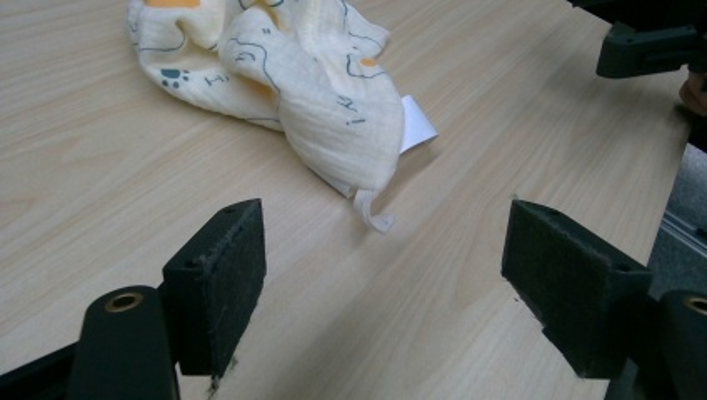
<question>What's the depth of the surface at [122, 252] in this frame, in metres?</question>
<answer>0.148 metres</answer>
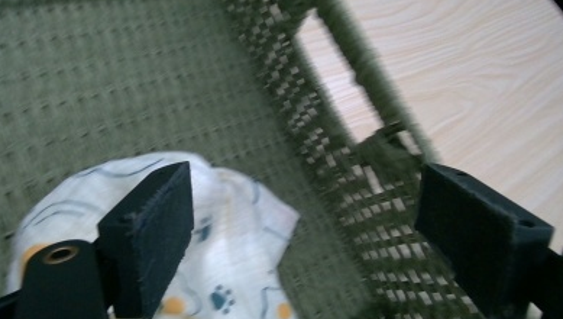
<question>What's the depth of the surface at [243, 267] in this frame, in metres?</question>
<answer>0.192 metres</answer>
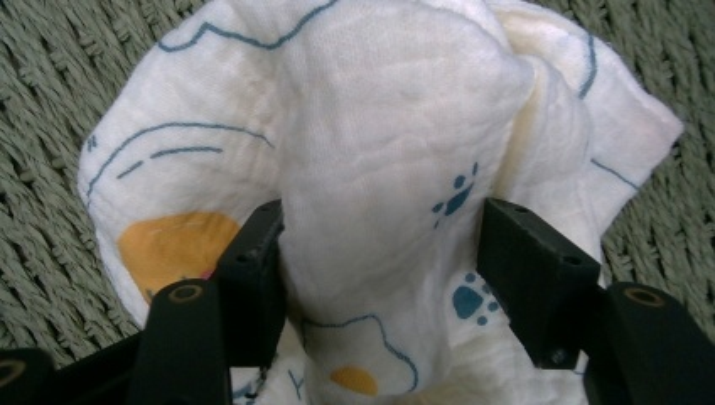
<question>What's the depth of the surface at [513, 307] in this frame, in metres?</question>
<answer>0.079 metres</answer>
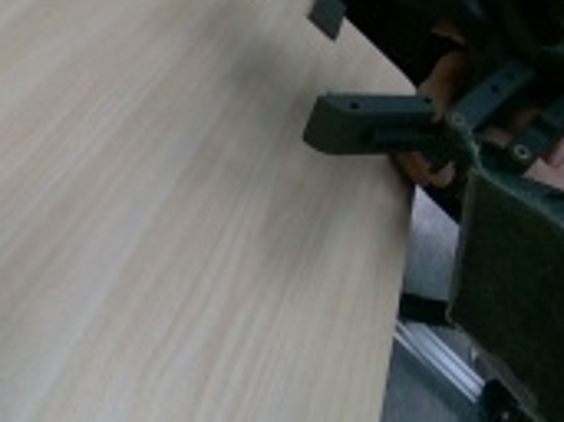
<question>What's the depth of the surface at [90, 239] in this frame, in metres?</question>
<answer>0.209 metres</answer>
